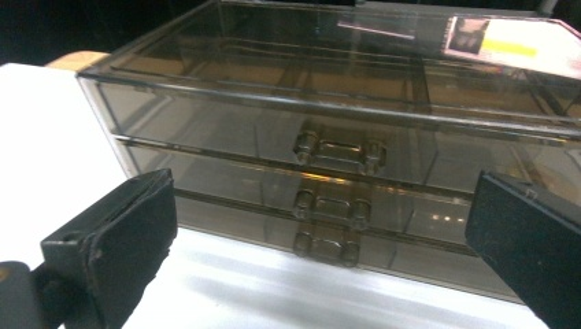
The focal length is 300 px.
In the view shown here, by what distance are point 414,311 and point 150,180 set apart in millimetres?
145

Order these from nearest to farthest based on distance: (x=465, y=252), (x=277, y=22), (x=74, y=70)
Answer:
(x=465, y=252) → (x=277, y=22) → (x=74, y=70)

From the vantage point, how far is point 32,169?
0.232m

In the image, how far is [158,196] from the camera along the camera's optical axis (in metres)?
0.074

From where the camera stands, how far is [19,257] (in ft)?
0.579

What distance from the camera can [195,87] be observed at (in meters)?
0.119

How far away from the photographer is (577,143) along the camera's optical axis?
94 mm

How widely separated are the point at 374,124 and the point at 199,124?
0.243ft

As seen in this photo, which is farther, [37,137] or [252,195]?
[37,137]

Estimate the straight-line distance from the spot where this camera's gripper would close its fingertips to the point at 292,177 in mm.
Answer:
26

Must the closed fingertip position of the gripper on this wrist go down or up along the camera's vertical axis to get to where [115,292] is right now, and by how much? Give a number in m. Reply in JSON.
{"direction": "down", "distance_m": 0.018}

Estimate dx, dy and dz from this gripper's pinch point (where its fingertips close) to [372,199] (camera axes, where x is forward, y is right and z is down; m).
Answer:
(0.021, 0.028, 0.007)

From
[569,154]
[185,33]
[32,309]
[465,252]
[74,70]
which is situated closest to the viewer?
[32,309]

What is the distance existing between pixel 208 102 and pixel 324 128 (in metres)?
0.048

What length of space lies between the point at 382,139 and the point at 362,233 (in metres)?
0.058

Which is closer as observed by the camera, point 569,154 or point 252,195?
point 569,154

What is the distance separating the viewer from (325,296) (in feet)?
0.520

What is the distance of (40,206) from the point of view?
205 mm

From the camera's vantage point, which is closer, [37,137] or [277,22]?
[277,22]

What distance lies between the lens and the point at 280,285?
0.163m

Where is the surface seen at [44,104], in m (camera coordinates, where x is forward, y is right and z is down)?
(0.302, -0.251, -0.062)

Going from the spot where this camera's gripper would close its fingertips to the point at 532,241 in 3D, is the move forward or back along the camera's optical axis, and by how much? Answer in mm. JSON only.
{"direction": "back", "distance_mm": 44}

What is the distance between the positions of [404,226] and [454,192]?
0.030 meters

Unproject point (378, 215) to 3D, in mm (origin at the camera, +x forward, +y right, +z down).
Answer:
(139, 42, 24)

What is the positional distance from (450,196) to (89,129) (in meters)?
0.293

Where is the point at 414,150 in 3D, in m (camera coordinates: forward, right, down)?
(0.112, 0.047, -0.006)

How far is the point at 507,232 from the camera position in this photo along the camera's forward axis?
74 millimetres
